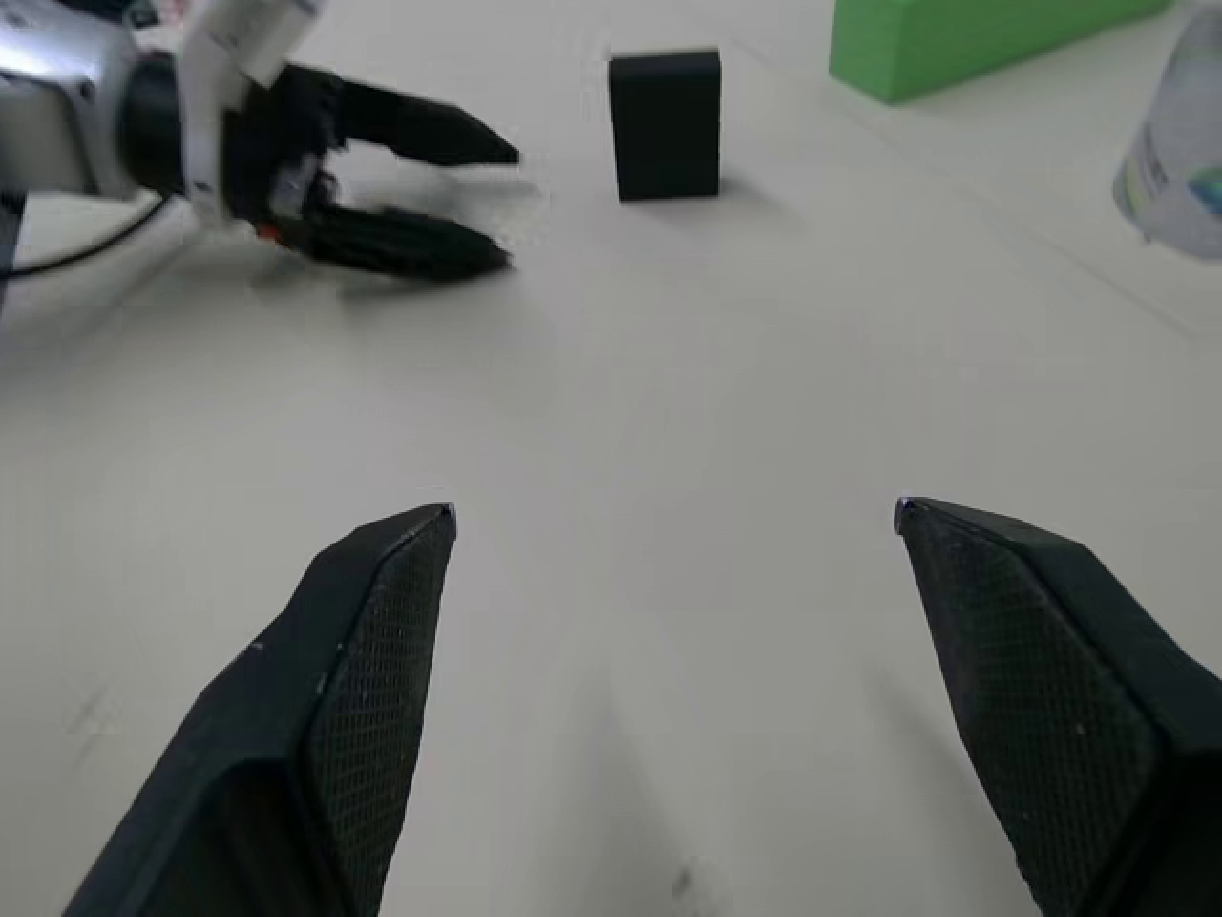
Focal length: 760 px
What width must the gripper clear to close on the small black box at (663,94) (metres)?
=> 0.044 metres
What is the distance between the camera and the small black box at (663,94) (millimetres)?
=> 305 millimetres
